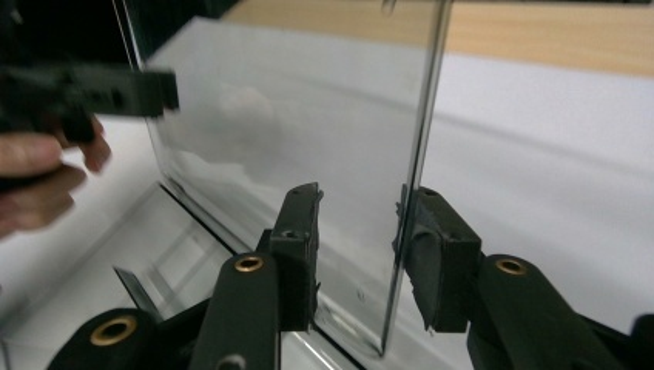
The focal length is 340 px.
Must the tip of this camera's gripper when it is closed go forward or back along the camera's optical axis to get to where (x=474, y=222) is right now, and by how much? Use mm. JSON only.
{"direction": "forward", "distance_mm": 64}

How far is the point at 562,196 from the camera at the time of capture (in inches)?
6.59

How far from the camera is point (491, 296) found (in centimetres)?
6.2

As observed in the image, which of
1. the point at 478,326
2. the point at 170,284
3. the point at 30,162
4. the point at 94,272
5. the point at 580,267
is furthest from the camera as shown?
the point at 94,272

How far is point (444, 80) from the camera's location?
24.3 cm

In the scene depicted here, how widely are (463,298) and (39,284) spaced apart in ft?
1.166

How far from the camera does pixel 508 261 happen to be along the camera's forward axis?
7.0 centimetres

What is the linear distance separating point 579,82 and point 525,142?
5.4cm

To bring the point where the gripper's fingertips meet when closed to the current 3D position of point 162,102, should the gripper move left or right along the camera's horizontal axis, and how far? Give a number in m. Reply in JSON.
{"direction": "left", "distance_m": 0.102}

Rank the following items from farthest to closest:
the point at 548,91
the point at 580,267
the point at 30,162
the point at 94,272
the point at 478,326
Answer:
the point at 94,272 > the point at 548,91 > the point at 30,162 > the point at 580,267 > the point at 478,326

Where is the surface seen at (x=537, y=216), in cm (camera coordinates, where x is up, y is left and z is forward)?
(-1.6, -10.5, 16.7)

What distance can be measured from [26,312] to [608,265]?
15.51 inches

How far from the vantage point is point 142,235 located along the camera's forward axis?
270mm

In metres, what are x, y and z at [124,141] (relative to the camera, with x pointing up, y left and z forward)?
(0.049, 0.228, 0.376)

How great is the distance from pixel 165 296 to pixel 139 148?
0.633 ft

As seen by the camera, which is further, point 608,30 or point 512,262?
point 608,30

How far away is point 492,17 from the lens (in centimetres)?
29.5

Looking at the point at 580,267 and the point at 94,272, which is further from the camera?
the point at 94,272

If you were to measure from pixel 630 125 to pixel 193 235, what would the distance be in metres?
0.277

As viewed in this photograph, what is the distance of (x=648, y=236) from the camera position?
0.145 m

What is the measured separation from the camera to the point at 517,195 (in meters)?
0.176

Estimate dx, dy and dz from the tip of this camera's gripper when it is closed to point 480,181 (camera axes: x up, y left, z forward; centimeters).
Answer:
(0.9, -7.8, 7.7)

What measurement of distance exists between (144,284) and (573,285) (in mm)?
257

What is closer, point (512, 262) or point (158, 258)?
point (512, 262)

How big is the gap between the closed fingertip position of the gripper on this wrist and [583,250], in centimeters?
11.7

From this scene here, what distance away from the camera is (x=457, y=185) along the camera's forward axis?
0.193m

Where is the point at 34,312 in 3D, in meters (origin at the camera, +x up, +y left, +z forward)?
(-0.103, 0.235, 0.268)
